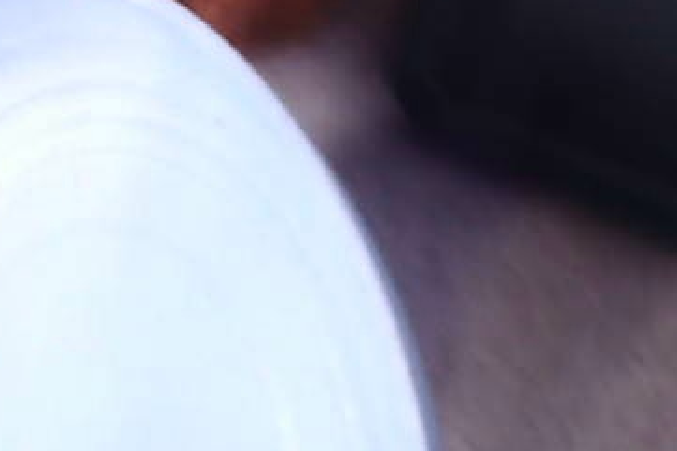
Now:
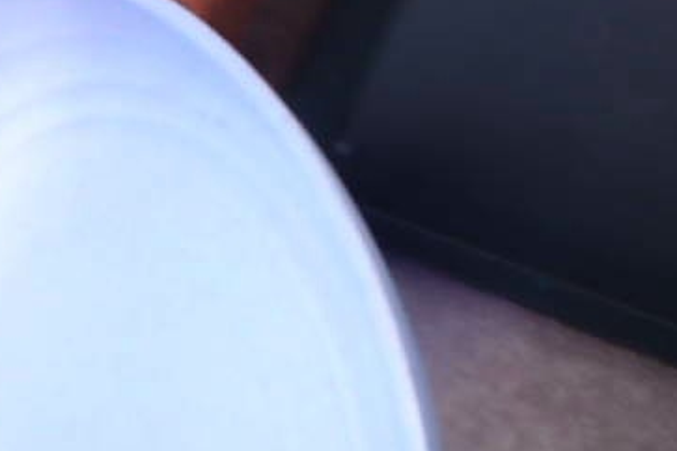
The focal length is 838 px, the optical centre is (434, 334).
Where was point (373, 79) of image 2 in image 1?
out of view
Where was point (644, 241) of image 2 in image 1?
out of view
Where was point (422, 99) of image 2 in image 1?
out of view
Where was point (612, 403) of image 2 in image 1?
out of view
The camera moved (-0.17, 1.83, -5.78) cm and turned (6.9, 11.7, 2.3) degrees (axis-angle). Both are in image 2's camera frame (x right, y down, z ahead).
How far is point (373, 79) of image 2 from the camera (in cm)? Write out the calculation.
Same point in image 1: out of view, so can't triangulate
Estimated depth: about 32.3 cm
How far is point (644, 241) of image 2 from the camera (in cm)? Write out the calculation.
Same point in image 1: out of view, so can't triangulate
Estimated depth: about 27.3 cm
